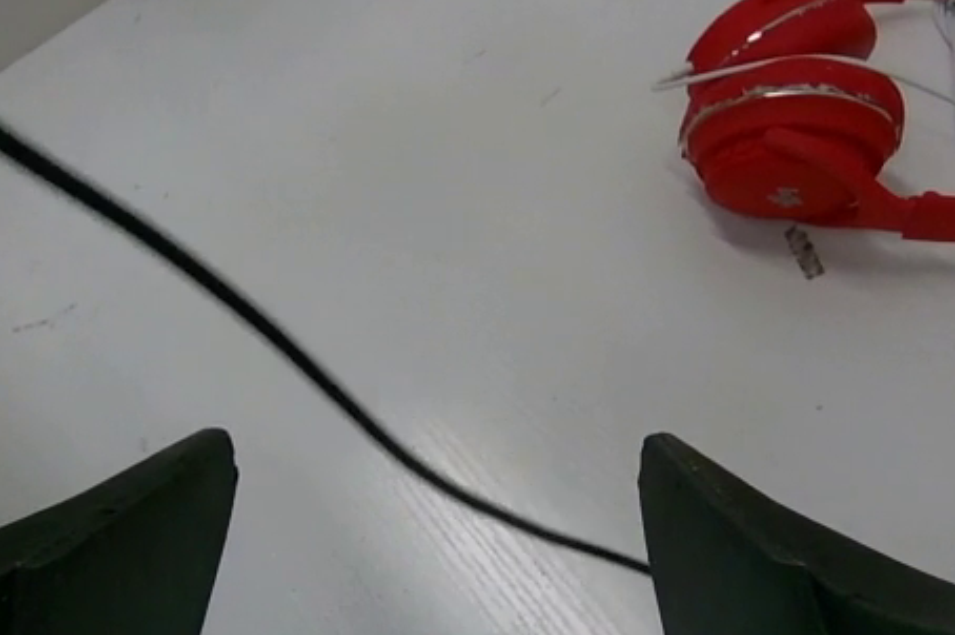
> How far left or right should I steer the arm to line up with the earcup at (x=789, y=139)?
[A] 13.8 cm to the right
[B] 13.8 cm to the left
[A]
> Distance of the earcup at (x=789, y=139) from the lens?
[A] 33.8 cm
[B] 16.8 cm
[A]
